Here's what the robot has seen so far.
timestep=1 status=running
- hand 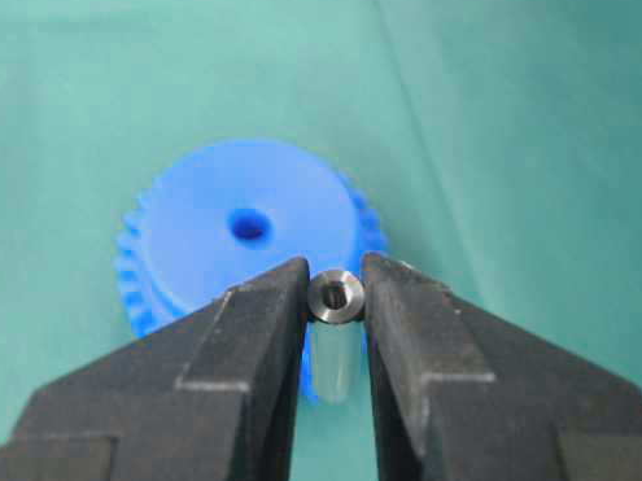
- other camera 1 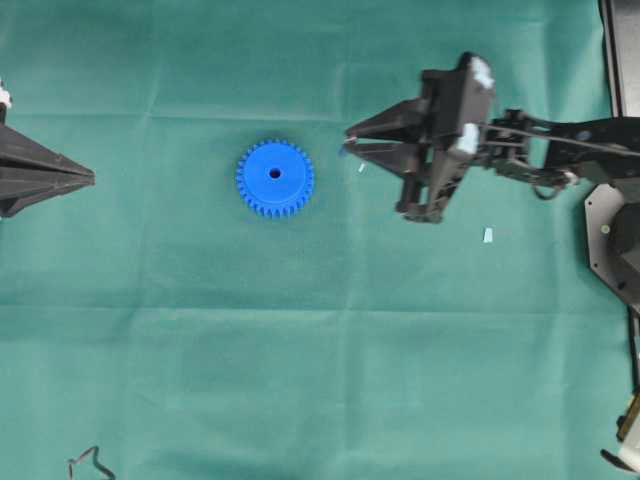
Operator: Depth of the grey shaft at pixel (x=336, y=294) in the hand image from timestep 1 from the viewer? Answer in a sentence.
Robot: The grey shaft at pixel (x=336, y=294) in the hand image from timestep 1 has a depth from the camera of 6.3 inches.
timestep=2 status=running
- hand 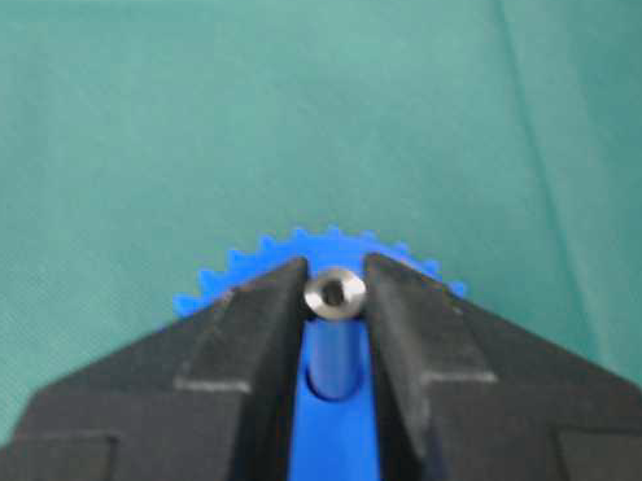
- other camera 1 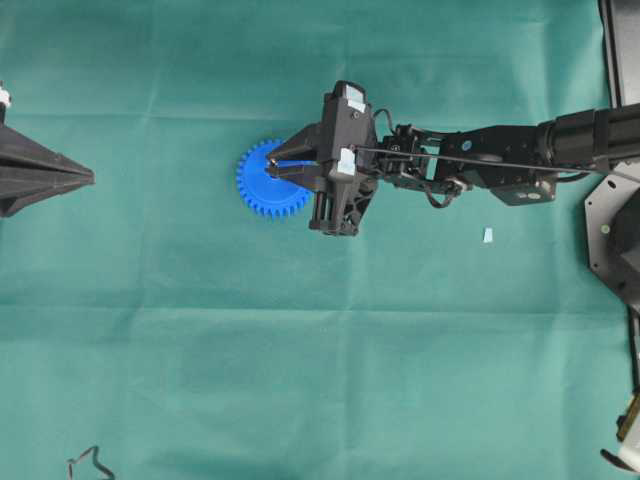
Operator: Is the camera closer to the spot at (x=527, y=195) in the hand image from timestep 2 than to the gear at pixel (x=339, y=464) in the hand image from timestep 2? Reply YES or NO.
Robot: NO
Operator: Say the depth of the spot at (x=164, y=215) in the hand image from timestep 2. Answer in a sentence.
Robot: Measured from the camera, the spot at (x=164, y=215) in the hand image from timestep 2 is 9.6 inches away.
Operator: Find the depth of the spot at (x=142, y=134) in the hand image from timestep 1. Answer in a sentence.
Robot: From the look of it, the spot at (x=142, y=134) in the hand image from timestep 1 is 13.2 inches from the camera.
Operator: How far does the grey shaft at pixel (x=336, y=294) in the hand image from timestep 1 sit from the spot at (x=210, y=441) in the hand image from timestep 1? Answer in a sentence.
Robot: As the crow flies, the spot at (x=210, y=441) in the hand image from timestep 1 to the grey shaft at pixel (x=336, y=294) in the hand image from timestep 1 is 3.3 inches.
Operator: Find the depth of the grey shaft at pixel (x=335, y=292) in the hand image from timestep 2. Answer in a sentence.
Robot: Looking through the camera, the grey shaft at pixel (x=335, y=292) in the hand image from timestep 2 is about 6.3 inches away.
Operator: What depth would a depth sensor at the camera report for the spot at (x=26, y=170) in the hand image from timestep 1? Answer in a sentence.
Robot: The camera sees the spot at (x=26, y=170) in the hand image from timestep 1 at a depth of 12.8 inches.
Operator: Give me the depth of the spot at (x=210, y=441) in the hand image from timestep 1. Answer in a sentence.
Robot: The range from the camera to the spot at (x=210, y=441) in the hand image from timestep 1 is 3.1 inches.
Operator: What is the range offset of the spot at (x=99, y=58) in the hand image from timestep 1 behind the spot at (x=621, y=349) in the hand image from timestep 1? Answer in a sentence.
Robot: The spot at (x=99, y=58) in the hand image from timestep 1 is farther from the camera than the spot at (x=621, y=349) in the hand image from timestep 1 by 2.7 inches.
